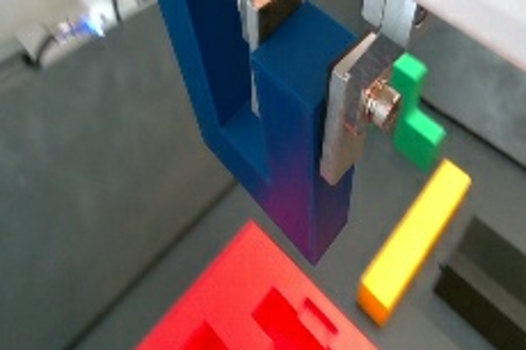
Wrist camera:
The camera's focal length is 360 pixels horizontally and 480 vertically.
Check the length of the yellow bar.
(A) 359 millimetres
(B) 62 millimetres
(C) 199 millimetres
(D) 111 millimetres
C
